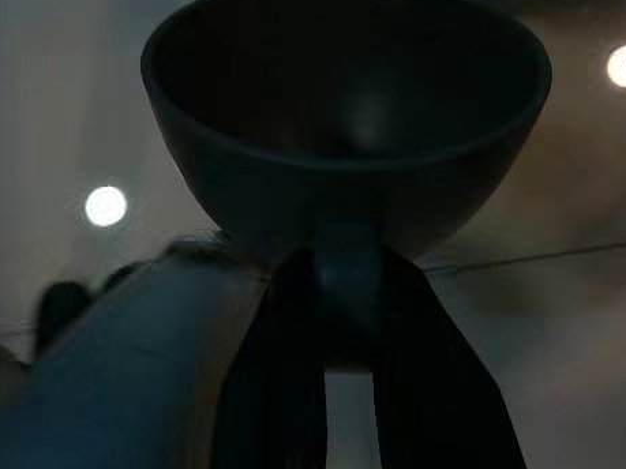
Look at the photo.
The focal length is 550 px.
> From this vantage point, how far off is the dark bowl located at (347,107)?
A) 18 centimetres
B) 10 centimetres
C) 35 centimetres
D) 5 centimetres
A
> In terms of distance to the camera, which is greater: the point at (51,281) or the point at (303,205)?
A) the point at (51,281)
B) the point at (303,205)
A
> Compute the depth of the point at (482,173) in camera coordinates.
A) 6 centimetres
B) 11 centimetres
B
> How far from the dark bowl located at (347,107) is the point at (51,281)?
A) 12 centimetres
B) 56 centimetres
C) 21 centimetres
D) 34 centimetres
B
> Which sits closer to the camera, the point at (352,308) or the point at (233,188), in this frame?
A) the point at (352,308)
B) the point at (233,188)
A
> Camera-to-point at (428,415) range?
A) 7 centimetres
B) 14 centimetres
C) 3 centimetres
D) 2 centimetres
A
